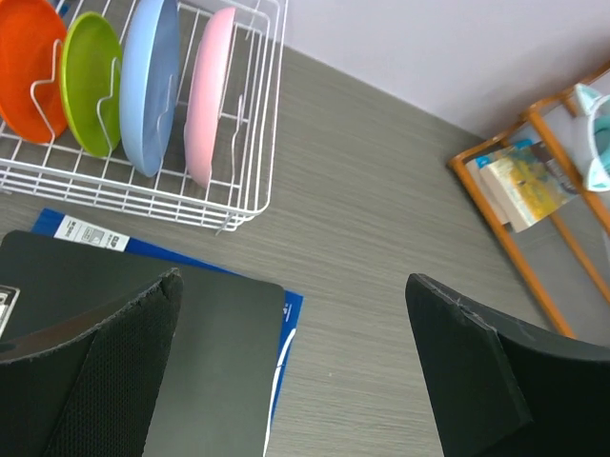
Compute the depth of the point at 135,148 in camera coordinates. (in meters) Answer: About 0.352 meters.
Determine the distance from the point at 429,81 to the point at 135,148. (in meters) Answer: About 0.543 meters.
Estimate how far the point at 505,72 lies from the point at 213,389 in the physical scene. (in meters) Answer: About 0.675 meters.
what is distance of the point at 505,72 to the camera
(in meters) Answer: About 0.642 meters.
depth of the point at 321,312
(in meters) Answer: About 0.498 meters.
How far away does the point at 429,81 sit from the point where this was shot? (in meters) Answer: About 0.680 meters.
